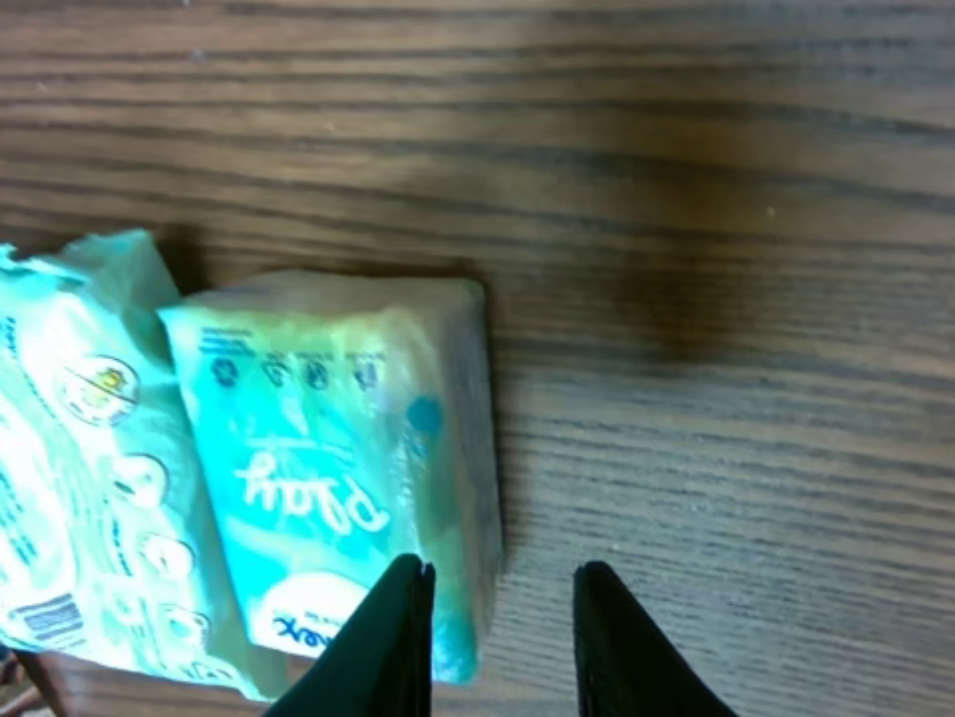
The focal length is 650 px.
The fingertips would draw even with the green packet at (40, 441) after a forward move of 3.4 cm.
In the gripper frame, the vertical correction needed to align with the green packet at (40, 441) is 0.4 cm up.
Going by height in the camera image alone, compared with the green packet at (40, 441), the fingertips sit lower.
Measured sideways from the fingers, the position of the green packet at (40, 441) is 9.4 cm to the left.
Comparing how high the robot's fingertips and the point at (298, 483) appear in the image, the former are lower.
